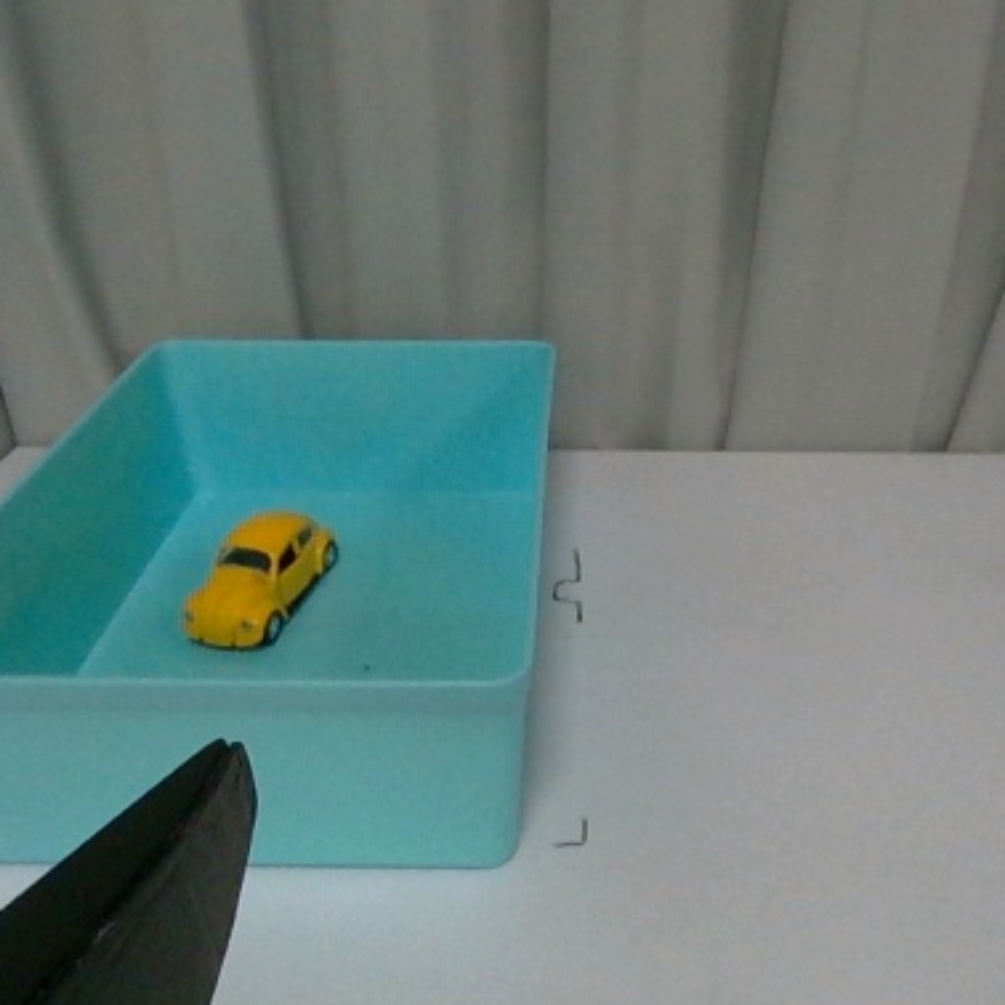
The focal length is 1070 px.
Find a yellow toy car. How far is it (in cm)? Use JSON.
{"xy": [269, 562], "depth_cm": 51.5}
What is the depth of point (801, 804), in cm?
44.6
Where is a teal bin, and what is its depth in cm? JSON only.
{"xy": [27, 618], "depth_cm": 47.2}
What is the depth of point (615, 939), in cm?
38.6
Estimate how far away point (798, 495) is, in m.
0.671
